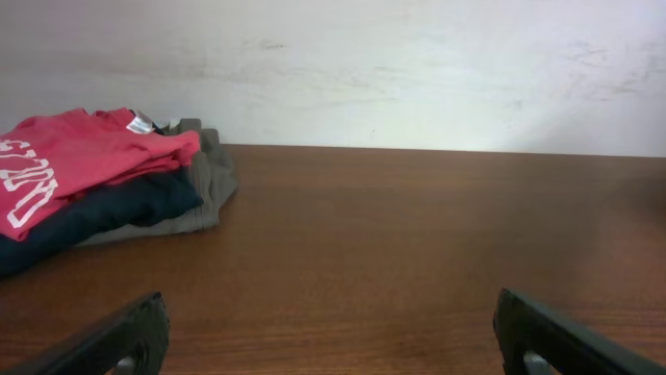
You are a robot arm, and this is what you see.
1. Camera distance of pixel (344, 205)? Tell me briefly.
Seen from the camera, pixel (344, 205) lies at a depth of 46.1 centimeters.
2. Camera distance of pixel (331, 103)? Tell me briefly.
Seen from the camera, pixel (331, 103) lies at a depth of 59.4 centimeters.
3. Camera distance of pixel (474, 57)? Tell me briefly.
Seen from the camera, pixel (474, 57) lies at a depth of 57.6 centimeters.
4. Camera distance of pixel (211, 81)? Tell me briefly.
Seen from the camera, pixel (211, 81) lies at a depth of 56.0 centimeters.
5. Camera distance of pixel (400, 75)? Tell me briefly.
Seen from the camera, pixel (400, 75) lies at a depth of 58.1 centimeters.
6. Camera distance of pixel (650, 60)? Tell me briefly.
Seen from the camera, pixel (650, 60) lies at a depth of 60.5 centimeters.
